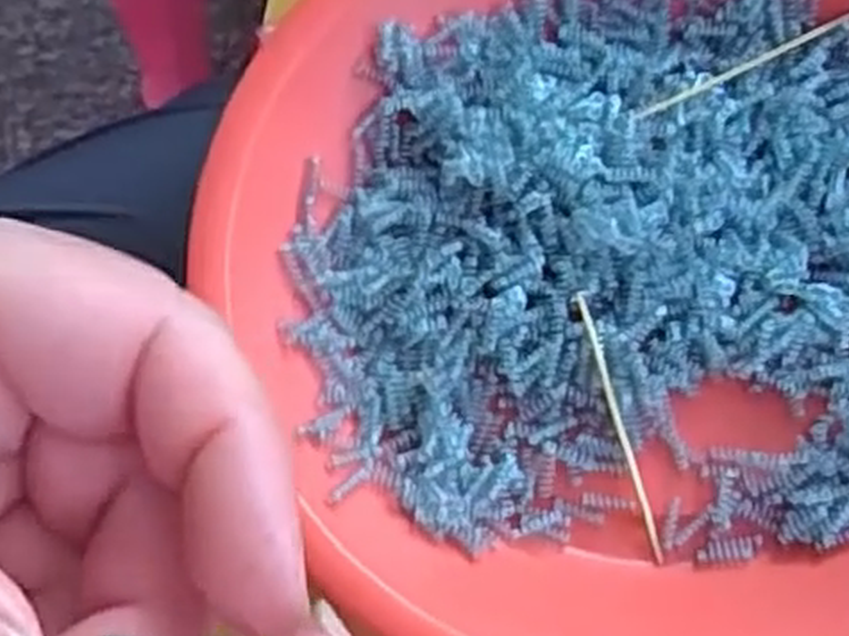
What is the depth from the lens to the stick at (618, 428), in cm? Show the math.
Edges: (577, 293), (663, 563)
Actual size across the line of sight ≈ 6.2 cm
Size in the image = sqrt((663 - 577)^2 + (563 - 293)^2) = 283 px
Focal length ≈ 1110 px
Depth = focal length * actual size / size in the image = 1110 * 6.2 / 283 = 24.3 cm
